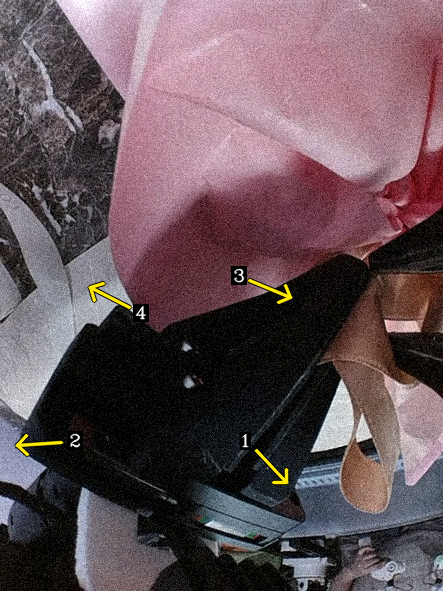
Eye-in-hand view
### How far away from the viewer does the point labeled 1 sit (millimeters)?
Close to 87 mm.

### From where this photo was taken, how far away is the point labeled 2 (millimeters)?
It's roughly 479 mm from the lens.

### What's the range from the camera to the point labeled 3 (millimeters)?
It's about 101 mm away.

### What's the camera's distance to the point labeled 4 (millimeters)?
Maybe 213 mm.

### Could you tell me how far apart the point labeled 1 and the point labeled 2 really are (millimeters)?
609 mm

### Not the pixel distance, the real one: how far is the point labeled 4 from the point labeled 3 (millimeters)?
Looks like 161 mm.

